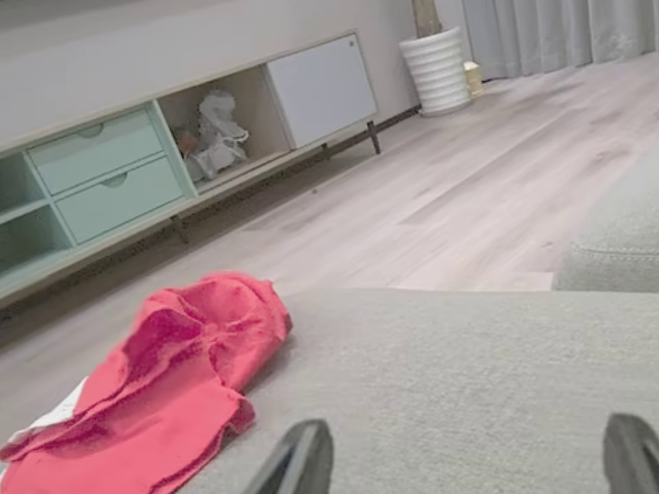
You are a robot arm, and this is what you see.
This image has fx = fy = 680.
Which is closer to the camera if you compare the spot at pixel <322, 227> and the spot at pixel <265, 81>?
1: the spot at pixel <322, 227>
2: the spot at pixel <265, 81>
1
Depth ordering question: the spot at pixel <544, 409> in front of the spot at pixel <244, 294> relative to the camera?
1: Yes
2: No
1
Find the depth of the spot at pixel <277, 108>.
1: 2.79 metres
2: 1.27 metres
1
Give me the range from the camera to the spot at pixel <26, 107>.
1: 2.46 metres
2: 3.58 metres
1
